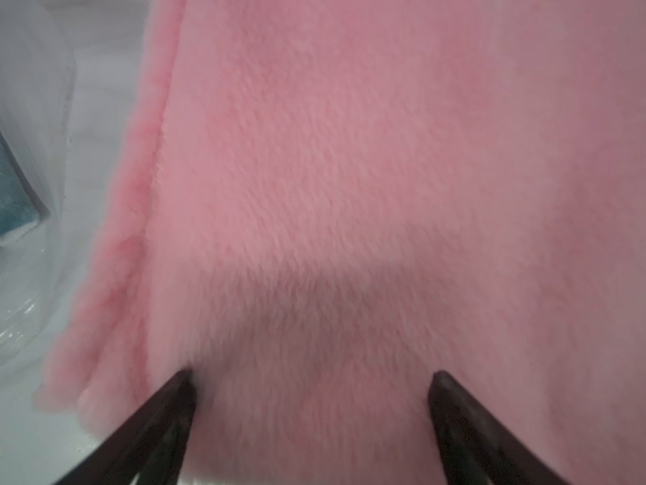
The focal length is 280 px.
(1) Ranking the spot at pixel [39, 195] and the spot at pixel [394, 113] by distance from the camera, which comes out farther? Answer in a sentence.
Solution: Between the spot at pixel [394, 113] and the spot at pixel [39, 195], the one that lies farther from the camera is the spot at pixel [39, 195].
(2) depth of the spot at pixel [348, 88]
(Unit: cm) Answer in a sentence.
Solution: The estimated depth of the spot at pixel [348, 88] from the camera is 9.0 cm.
(3) Work out how far the spot at pixel [400, 256] is from the camera's viewpoint. (Unit: cm) Answer in a sentence.
Solution: Looking through the camera, the spot at pixel [400, 256] is about 9.0 cm away.
(4) Range to the spot at pixel [411, 434], in cm? Answer in a sentence.
Solution: The distance from the camera to the spot at pixel [411, 434] comes out to 8.9 cm.
(5) Estimate the distance from the camera to the spot at pixel [430, 83]. (Unit: cm) Answer in a sentence.
Solution: The depth of the spot at pixel [430, 83] is 9.4 cm.
(6) Depth reading at the spot at pixel [328, 241], in cm? Answer in a sentence.
Solution: Looking through the camera, the spot at pixel [328, 241] is about 8.6 cm away.
(7) distance from the spot at pixel [328, 241] to the spot at pixel [400, 256], in cm? Answer in a sentence.
Solution: Between the spot at pixel [328, 241] and the spot at pixel [400, 256], the distance is 2.3 cm.
